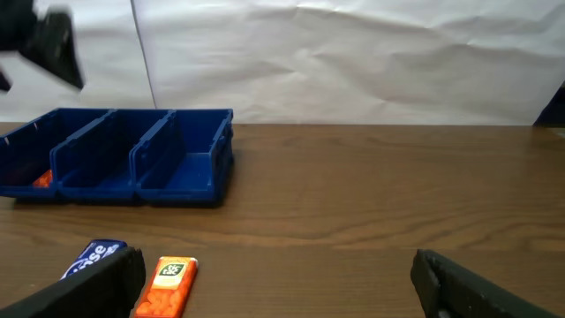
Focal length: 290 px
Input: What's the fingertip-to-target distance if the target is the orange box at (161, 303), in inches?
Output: 8.1 inches
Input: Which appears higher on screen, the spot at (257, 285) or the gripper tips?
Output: the gripper tips
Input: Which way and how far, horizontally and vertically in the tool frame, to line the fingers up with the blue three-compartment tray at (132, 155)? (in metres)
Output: left: 0.181 metres and down: 0.083 metres
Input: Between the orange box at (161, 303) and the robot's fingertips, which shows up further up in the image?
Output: the robot's fingertips
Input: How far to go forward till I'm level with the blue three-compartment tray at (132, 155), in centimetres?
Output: 23.0 centimetres
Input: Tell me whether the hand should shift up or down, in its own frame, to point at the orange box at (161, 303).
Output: down
